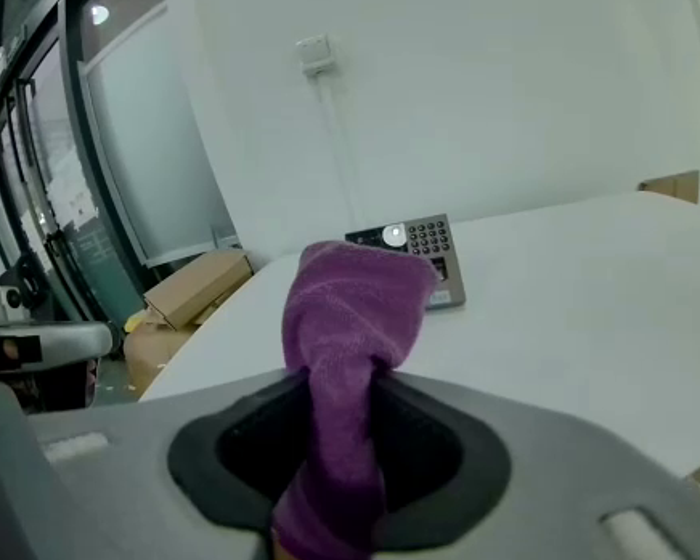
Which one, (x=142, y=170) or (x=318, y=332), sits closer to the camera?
(x=318, y=332)

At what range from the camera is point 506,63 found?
0.45 m

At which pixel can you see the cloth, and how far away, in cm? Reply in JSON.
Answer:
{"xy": [344, 344], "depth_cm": 10.0}

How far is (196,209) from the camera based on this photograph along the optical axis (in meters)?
1.02

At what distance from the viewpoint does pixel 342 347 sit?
0.328 feet

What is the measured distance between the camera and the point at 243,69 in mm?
473

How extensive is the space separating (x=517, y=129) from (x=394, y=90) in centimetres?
36.9

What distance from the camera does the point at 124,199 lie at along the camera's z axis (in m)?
1.01

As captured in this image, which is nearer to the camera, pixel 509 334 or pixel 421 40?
pixel 509 334

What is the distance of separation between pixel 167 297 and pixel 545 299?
752 mm

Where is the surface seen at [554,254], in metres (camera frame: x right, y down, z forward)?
(0.353, -0.036, 0.351)

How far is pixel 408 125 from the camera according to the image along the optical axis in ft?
1.81

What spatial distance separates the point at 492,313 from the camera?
0.29m

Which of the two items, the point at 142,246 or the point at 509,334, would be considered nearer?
the point at 509,334

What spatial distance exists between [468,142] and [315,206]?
463 mm

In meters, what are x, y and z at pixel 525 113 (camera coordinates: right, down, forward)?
(0.506, -0.453, 0.508)

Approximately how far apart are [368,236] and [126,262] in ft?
4.87

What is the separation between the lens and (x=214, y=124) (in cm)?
53.1
